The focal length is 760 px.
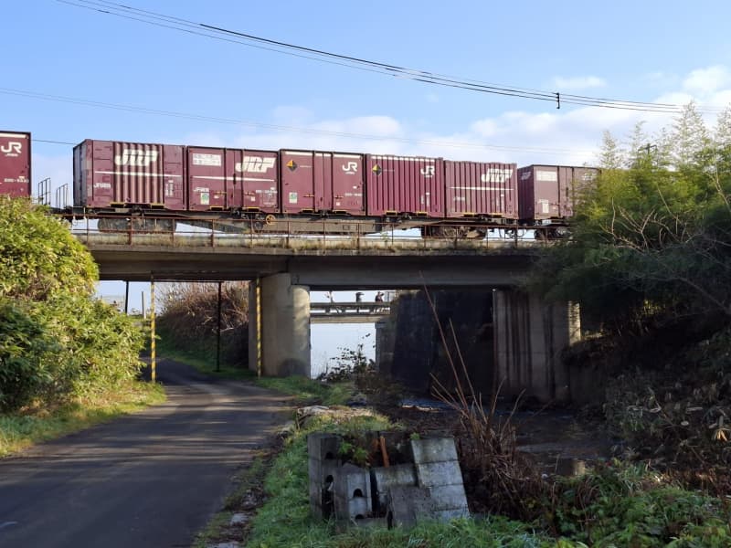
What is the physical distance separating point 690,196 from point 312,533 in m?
18.8

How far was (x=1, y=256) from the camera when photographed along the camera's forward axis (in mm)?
16516

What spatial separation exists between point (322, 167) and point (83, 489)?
23.4m

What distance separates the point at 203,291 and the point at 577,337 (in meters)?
25.8

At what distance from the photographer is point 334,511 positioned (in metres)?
6.74

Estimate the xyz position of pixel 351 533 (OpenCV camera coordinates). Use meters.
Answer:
(-0.11, 2.11, 6.13)

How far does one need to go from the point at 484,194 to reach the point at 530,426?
13.1 m

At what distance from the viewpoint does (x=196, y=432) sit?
15172 millimetres

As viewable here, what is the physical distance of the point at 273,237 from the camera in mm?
28500

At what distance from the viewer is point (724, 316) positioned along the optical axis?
68.3ft

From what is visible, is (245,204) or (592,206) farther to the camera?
(245,204)

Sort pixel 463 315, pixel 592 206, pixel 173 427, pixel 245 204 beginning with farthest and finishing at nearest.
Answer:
pixel 463 315 → pixel 245 204 → pixel 592 206 → pixel 173 427

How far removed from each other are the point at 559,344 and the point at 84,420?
21310 mm

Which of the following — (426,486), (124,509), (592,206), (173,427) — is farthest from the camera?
(592,206)

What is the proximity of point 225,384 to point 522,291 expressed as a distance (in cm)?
1344

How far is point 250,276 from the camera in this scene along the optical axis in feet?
104

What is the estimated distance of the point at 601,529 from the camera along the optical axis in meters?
5.82

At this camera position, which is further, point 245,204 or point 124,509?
point 245,204

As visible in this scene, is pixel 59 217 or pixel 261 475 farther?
pixel 59 217

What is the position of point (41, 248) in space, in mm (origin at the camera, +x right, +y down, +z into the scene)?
(-7329, -569, 17125)

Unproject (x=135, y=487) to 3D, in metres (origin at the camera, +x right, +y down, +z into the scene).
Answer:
(-2.94, 2.73, 9.68)

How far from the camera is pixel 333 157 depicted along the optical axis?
1262 inches

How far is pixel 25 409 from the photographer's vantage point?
1584 cm
